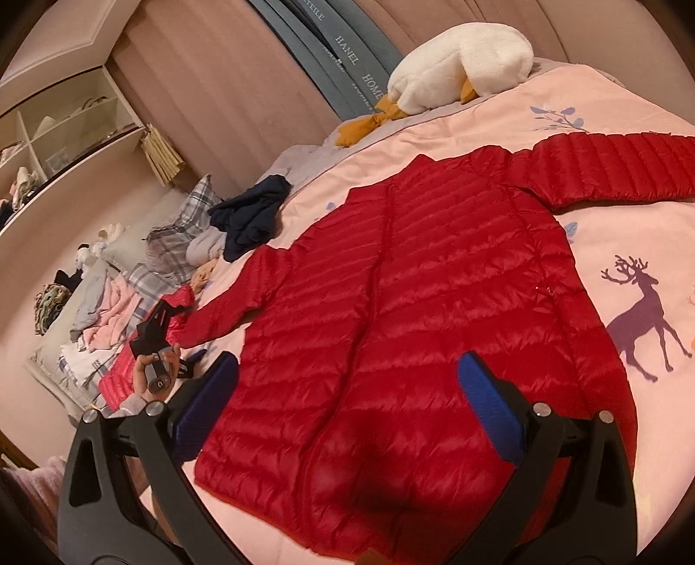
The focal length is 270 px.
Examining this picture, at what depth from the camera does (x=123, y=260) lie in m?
1.030

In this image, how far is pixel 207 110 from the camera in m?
1.213

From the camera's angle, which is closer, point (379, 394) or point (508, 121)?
point (379, 394)

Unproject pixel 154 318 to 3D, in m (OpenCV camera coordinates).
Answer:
(-0.354, 0.078, 0.388)

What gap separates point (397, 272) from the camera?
0.907 ft

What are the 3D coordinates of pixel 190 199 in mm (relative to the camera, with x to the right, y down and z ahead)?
(-862, -412, 1226)

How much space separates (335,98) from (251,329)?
1.243 m

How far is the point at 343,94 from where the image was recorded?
1.120 m

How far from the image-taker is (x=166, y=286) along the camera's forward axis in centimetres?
92.5

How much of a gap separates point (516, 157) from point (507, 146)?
12.8cm

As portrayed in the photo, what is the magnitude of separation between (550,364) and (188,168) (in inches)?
78.72

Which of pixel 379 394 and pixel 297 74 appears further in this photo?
pixel 297 74

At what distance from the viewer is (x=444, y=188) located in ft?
1.108

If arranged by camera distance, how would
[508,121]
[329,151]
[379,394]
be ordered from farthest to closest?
[329,151]
[508,121]
[379,394]

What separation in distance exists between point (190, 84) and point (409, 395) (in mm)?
1837

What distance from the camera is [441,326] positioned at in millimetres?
196

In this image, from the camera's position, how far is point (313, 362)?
243 mm
